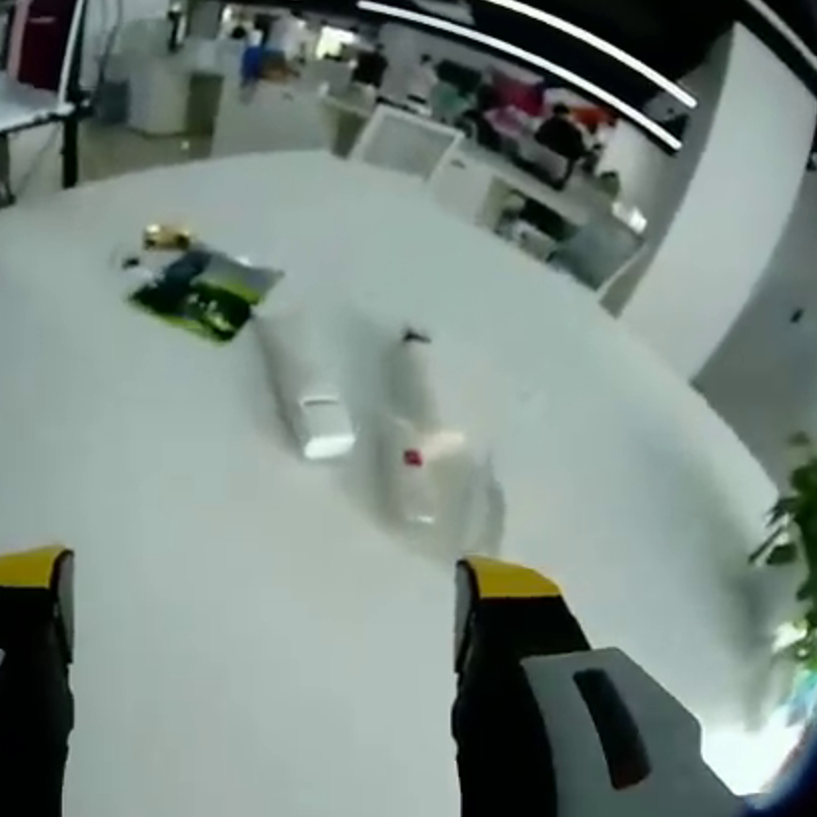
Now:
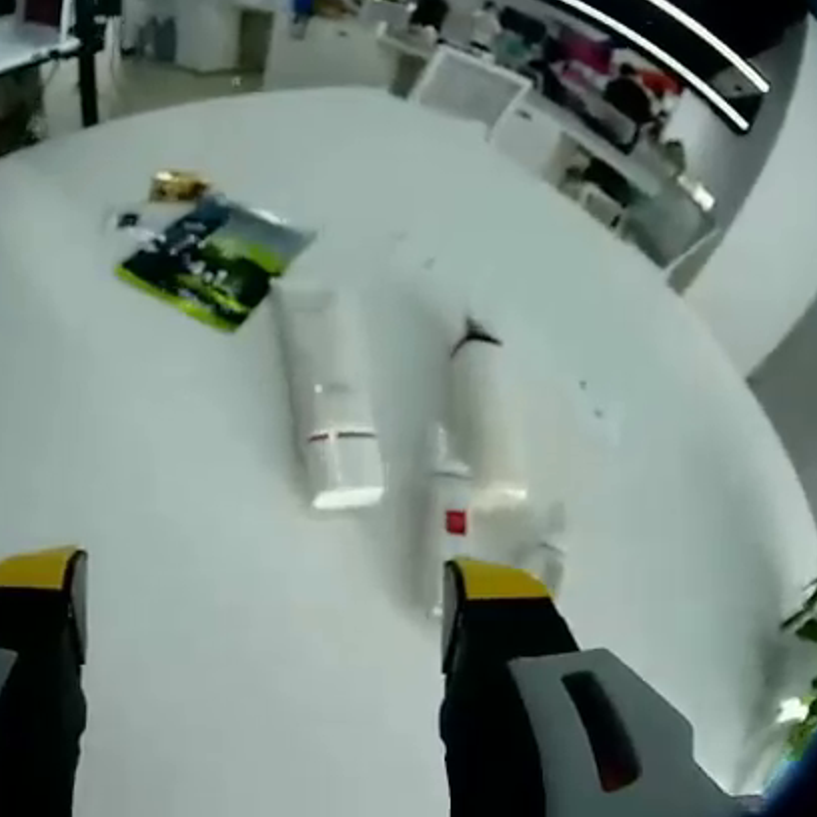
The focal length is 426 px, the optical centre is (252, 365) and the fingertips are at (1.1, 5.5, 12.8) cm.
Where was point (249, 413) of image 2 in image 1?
[244, 400]
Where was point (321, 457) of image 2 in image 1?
[305, 419]
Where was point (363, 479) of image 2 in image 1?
[338, 431]
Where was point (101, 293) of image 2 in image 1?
[111, 317]
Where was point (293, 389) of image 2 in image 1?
[278, 385]
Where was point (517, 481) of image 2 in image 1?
[457, 433]
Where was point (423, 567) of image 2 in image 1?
[392, 494]
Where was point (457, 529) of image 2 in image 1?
[413, 462]
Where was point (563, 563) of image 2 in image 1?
[505, 498]
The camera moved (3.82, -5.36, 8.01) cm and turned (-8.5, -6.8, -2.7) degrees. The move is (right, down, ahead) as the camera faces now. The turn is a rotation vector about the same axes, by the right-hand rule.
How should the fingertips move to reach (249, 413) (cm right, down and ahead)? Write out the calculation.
Same point in image 1: (244, 400)
Lens distortion: small
Corrected for the turn = (244, 400) rotated by (8.5, 6.8, 2.7) degrees = (295, 337)
Parallax in y = 337 - 413 = -76 px
Pixels from centre = 337 - 365 = -28 px
Depth = (focal length * move down - pixels from centre * move ahead) / parallax = (426 * (-5.36) - (-28) * 8.01) / (-76) = (-2283.36 - (-224.28)) / (-76) = -2059.08 / (-76) = 27.1 cm
Right of the camera = (x - centre x) * depth / focal length = (249 - 252) * 27.1 / 426 = -0.2 cm
Down from the camera = (y - centre y) * depth / focal length = (413 - 365) * 27.1 / 426 = 3.1 cm
From the fingertips = (right, down, depth) - fingertips = (-0.2, 3.1, 27.1) - (1.1, 5.5, 12.8) = (-1.3, -2.4, 14.3) cm
Between the fingers? no
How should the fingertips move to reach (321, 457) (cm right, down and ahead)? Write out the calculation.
Same point in image 1: (305, 419)
Lens distortion: small
Corrected for the turn = (305, 419) rotated by (8.5, 6.8, 2.7) degrees = (356, 360)
Parallax in y = 360 - 457 = -97 px
Pixels from centre = 360 - 365 = -5 px
Depth = (focal length * move down - pixels from centre * move ahead) / parallax = (426 * (-5.36) - (-5) * 8.01) / (-97) = (-2283.36 - (-40.05)) / (-97) = -2243.31 / (-97) = 23.1 cm
Right of the camera = (x - centre x) * depth / focal length = (321 - 252) * 23.1 / 426 = 3.7 cm
Down from the camera = (y - centre y) * depth / focal length = (457 - 365) * 23.1 / 426 = 5.0 cm
From the fingertips = (right, down, depth) - fingertips = (3.7, 5.0, 23.1) - (1.1, 5.5, 12.8) = (2.6, -0.5, 10.3) cm
Between the fingers? no
